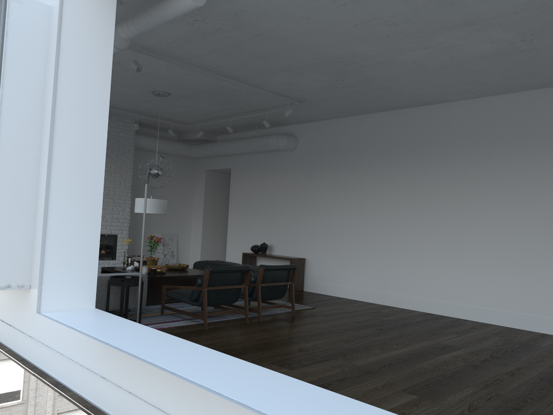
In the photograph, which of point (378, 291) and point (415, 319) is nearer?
point (415, 319)

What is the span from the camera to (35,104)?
12.9 ft

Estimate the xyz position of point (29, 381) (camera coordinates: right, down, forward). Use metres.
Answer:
(-7.49, 5.27, 14.55)

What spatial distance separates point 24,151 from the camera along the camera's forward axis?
3.88 meters

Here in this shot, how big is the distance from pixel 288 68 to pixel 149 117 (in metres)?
4.14

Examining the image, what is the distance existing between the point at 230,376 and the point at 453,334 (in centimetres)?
467

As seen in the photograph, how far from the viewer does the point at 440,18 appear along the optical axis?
4509 mm

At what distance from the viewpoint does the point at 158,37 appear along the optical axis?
17.6 feet

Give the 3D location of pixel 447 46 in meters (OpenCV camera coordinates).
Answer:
(1.84, -1.73, 5.17)

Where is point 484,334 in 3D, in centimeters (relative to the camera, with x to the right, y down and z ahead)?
(256, 157, 589)

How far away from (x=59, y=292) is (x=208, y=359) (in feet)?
4.47

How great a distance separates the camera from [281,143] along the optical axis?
929 cm

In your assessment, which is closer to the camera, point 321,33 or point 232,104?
point 321,33

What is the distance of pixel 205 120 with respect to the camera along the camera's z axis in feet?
31.6

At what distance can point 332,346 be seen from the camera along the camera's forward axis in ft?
16.0

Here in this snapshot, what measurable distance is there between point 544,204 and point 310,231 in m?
4.03

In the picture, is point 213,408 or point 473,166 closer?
point 213,408

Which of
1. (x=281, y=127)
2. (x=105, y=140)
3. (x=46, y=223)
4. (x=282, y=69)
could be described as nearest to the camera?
(x=46, y=223)

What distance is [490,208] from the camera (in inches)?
267

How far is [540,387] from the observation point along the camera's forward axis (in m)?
3.90

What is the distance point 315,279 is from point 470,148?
358 centimetres

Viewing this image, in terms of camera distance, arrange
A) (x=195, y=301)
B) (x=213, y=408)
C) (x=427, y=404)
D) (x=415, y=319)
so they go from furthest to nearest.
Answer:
(x=415, y=319), (x=195, y=301), (x=427, y=404), (x=213, y=408)

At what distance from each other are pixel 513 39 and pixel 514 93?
1991mm
